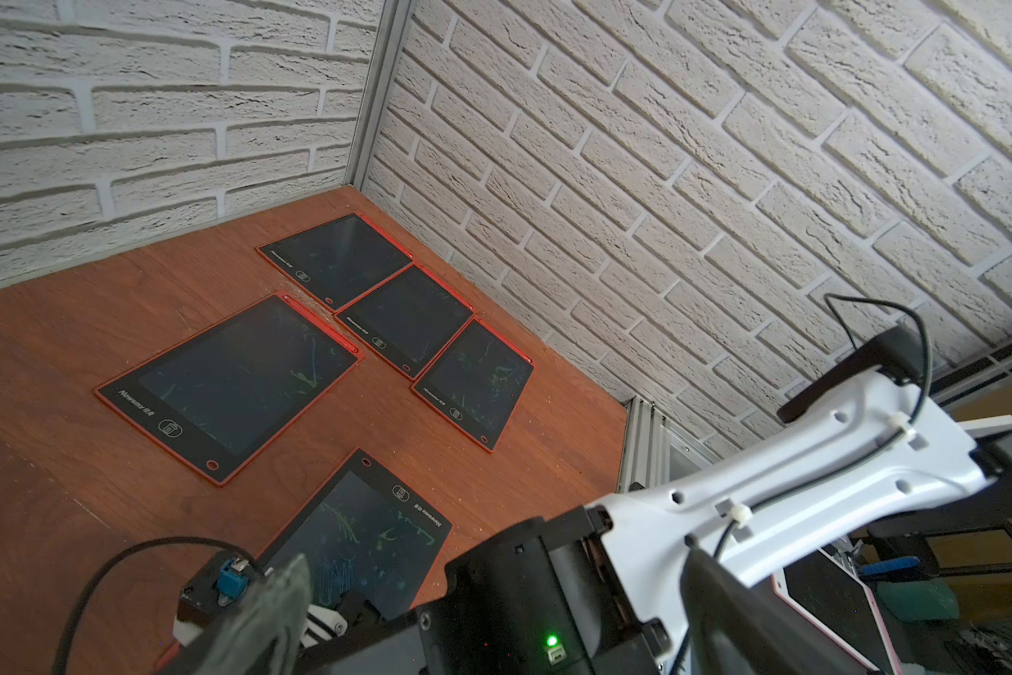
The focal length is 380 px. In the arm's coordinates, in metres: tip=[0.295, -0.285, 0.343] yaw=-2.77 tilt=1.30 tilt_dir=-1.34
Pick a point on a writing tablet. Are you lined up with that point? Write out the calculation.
Writing tablet: pixel (212, 397)
Spot straight below the gripper: below the picture
Offset right in the picture ~ -0.177 m
Offset up in the picture ~ 0.218 m
Picture right, in the arm's axes = (cos(yaw), sin(yaw)) = (cos(-2.77), sin(-2.77)) = (-0.932, -0.363)
Picture up, in the arm's axes = (-sin(yaw), cos(yaw)) = (0.363, -0.932)
Move = offset right * picture right + offset up * picture up = -0.177 * (-0.932, -0.363) + 0.218 * (0.363, -0.932) = (0.244, -0.139) m
Target = tip + move = (0.295, -0.285) + (0.244, -0.139) = (0.539, -0.424) m
Length of the move = sqrt(0.244**2 + (-0.139)**2) = 0.281 m
Lined up (within 0.02 m)? 0.281 >= 0.02, so no
